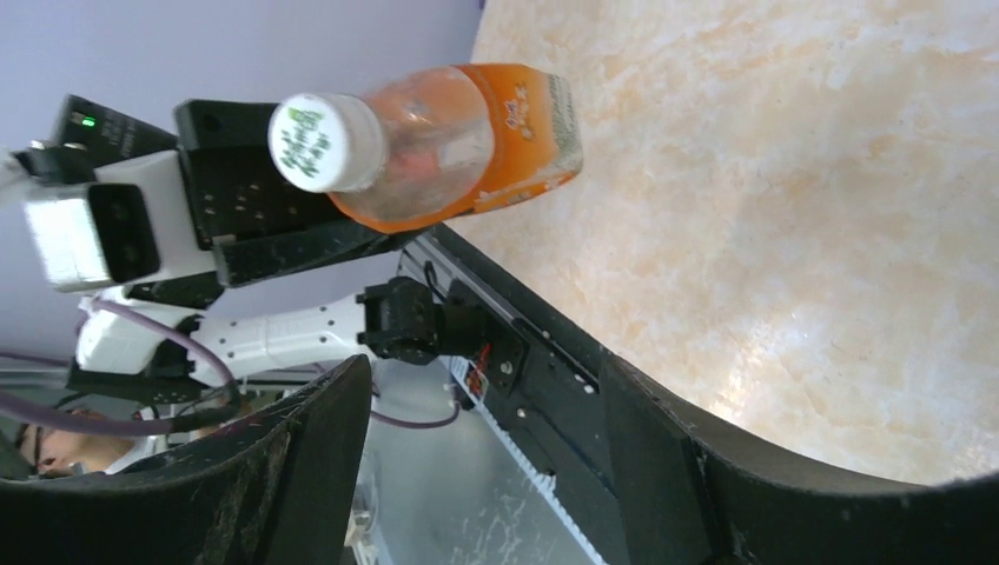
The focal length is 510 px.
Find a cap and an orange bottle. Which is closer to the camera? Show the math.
Cap: pixel (328, 140), depth ≈ 15.1 cm
Orange bottle: pixel (435, 150), depth ≈ 18.1 cm
Compare the depths: 15.1 < 18.1
Closer to the camera: cap
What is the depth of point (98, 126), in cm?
26.5
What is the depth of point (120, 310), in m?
0.405
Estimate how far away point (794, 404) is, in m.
0.320
